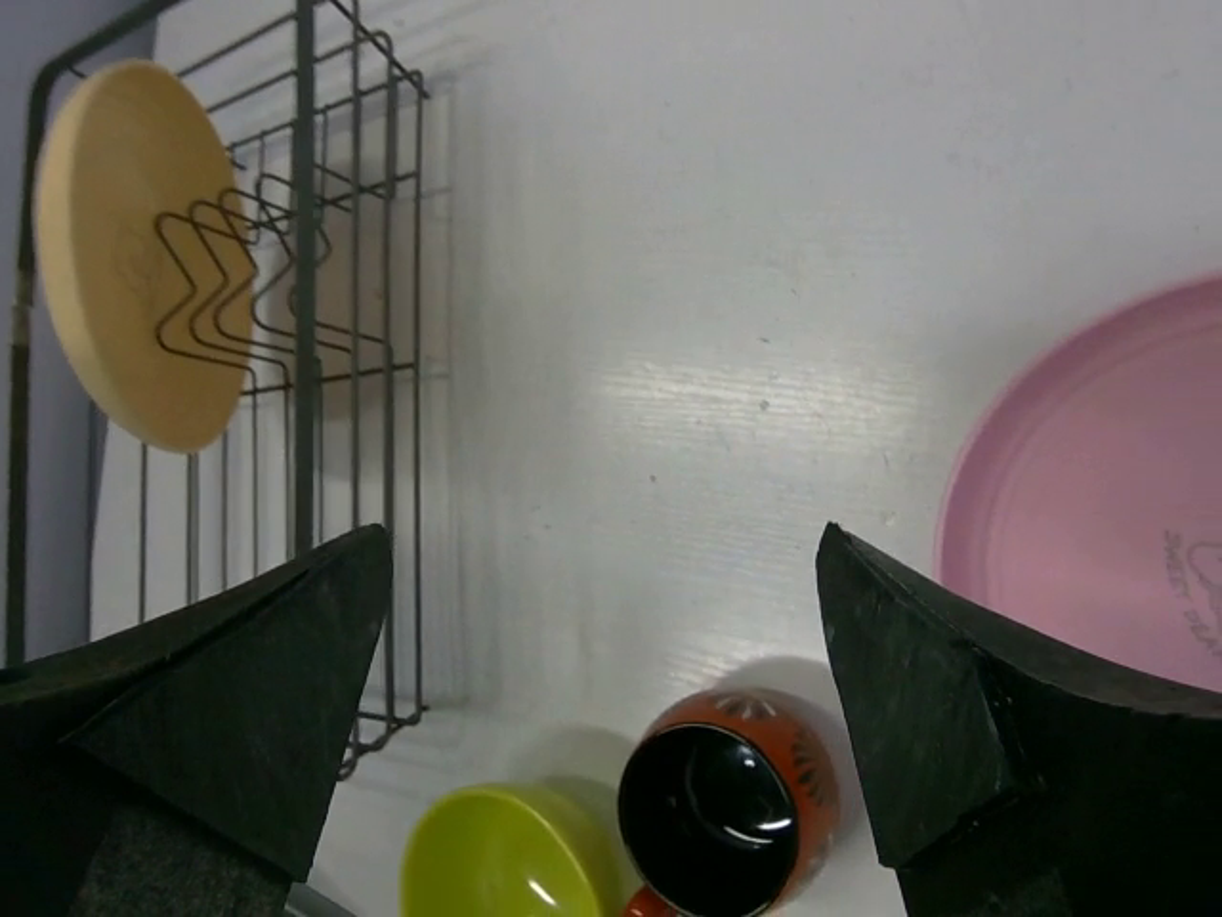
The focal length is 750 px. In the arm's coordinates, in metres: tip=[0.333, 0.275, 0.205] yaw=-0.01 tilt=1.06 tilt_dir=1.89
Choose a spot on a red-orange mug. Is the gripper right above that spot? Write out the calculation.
Red-orange mug: at (728, 784)
Where the gripper would land: (851, 538)
Offset right in the image ≈ -0.051 m
Offset up in the image ≈ -0.106 m
Image right, in the arm's axes = (cos(yaw), sin(yaw)) = (cos(-0.01), sin(-0.01)) = (1.000, -0.010)
Image up, in the arm's axes = (-sin(yaw), cos(yaw)) = (0.010, 1.000)
Move = offset right * image right + offset up * image up = -0.051 * (1.000, -0.010) + (-0.106) * (0.010, 1.000) = (-0.052, -0.105) m
Goal = tip + move = (0.333, 0.275) + (-0.052, -0.105) = (0.281, 0.170) m
Length of the move = sqrt((-0.052)^2 + (-0.105)^2) = 0.117 m
Lined up (within 0.02 m)? 0.117 >= 0.02, so no
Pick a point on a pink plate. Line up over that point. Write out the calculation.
Pink plate: at (1079, 526)
Where the gripper would land: (851, 538)
Offset right in the image ≈ 0.084 m
Offset up in the image ≈ 0.005 m
Image right, in the arm's axes = (cos(yaw), sin(yaw)) = (cos(-0.01), sin(-0.01)) = (1.000, -0.010)
Image up, in the arm's axes = (-sin(yaw), cos(yaw)) = (0.010, 1.000)
Move = offset right * image right + offset up * image up = 0.084 * (1.000, -0.010) + 0.005 * (0.010, 1.000) = (0.084, 0.004) m
Goal = tip + move = (0.333, 0.275) + (0.084, 0.004) = (0.417, 0.279) m
Length of the move = sqrt(0.084^2 + 0.004^2) = 0.084 m
Lined up before moving (within 0.02 m)? 0.084 >= 0.02, so no
